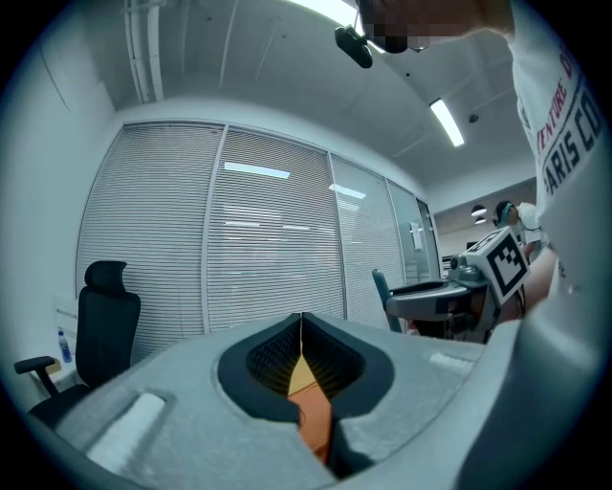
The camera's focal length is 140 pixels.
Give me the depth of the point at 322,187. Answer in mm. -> 1377
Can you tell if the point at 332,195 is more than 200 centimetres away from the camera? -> Nope.
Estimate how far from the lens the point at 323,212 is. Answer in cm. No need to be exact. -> 132
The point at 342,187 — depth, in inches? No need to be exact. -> 60
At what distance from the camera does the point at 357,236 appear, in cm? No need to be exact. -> 146
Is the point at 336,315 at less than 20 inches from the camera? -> Nope.
